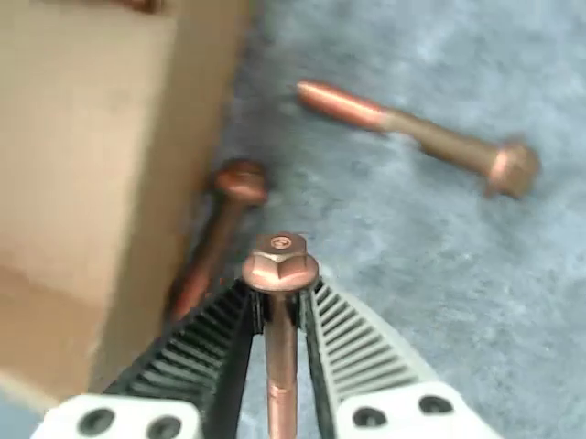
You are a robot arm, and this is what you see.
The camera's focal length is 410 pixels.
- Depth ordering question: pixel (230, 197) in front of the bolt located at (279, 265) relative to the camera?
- nope
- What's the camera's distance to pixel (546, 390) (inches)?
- 5.8 inches
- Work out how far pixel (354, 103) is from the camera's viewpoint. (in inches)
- 5.2 inches
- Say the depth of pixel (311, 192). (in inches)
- 5.8 inches
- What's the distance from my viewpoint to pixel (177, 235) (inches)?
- 5.8 inches
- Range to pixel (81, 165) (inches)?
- 6.4 inches
